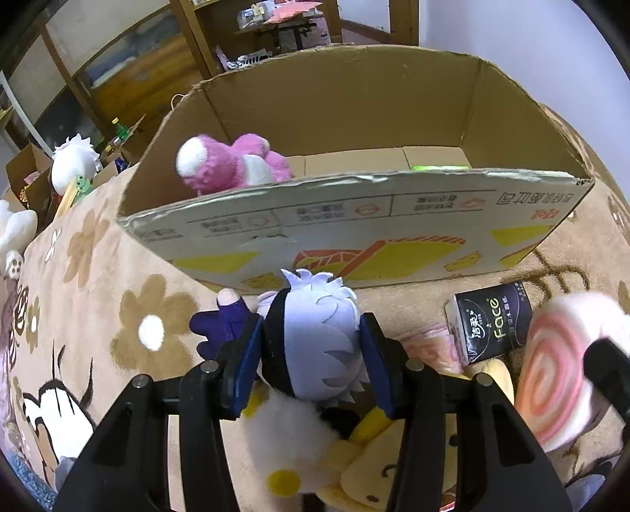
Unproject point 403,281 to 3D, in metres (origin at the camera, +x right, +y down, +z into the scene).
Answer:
(0.061, 0.016, 0.155)

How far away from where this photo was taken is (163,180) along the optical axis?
0.387ft

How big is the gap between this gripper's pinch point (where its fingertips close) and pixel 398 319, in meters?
0.062

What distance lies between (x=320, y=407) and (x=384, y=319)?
2.83 inches

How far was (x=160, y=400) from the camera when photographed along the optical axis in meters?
0.060

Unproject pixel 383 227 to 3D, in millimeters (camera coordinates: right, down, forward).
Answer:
(28, -12, 92)

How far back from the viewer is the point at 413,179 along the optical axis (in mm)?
66

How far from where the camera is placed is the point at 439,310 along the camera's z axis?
14.8 cm

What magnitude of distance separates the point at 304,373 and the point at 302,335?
0.061ft

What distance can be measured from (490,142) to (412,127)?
74 millimetres

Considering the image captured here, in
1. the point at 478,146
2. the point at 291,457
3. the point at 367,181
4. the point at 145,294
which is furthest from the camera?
the point at 145,294

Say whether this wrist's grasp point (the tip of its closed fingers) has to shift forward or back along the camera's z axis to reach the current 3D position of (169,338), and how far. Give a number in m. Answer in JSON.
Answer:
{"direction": "forward", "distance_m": 0.041}

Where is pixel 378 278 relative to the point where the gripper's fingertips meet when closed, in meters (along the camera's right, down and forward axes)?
(0.042, -0.021, 0.018)

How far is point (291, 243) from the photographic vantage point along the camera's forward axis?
0.104 meters

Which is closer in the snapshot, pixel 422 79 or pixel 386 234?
pixel 386 234

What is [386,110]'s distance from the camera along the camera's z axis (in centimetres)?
17.2

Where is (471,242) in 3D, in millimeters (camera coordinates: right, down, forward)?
(81, -8, 105)

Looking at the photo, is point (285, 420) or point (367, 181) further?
point (285, 420)

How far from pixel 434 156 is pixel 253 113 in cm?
17.1

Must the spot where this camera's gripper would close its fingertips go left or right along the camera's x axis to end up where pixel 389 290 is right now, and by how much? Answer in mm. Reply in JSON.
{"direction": "right", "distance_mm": 53}

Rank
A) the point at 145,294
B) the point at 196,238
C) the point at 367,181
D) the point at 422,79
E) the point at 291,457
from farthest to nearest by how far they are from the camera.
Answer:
the point at 145,294 > the point at 422,79 > the point at 291,457 > the point at 196,238 > the point at 367,181

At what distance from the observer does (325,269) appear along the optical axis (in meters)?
0.134

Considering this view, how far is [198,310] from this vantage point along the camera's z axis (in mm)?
180

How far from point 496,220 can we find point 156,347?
251 mm

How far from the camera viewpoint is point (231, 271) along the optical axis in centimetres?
13.3

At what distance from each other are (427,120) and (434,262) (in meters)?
0.141
